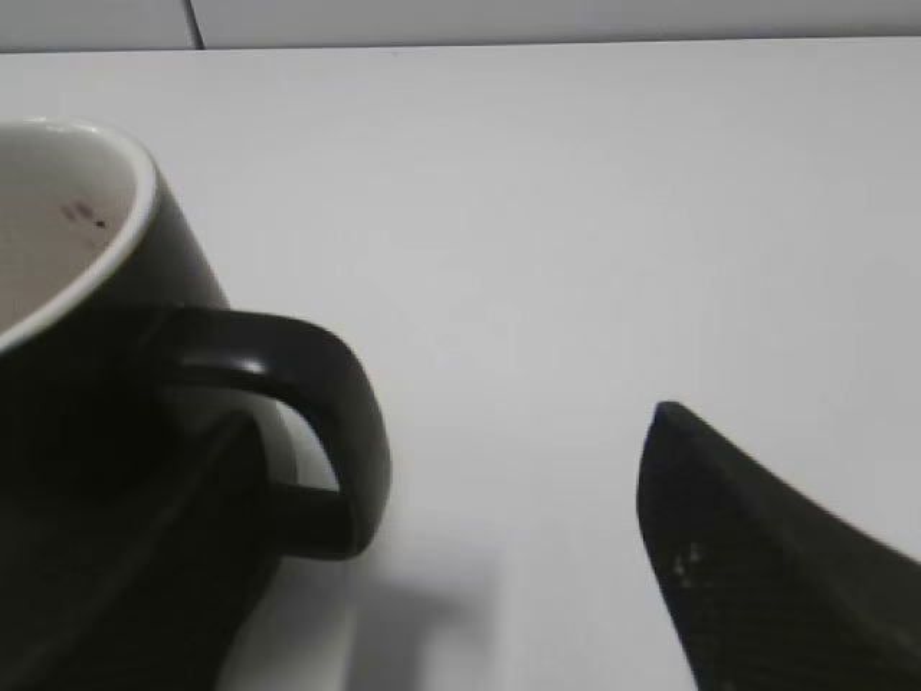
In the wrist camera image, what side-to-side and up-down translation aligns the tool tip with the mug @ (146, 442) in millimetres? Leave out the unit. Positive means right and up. [-48, +10]
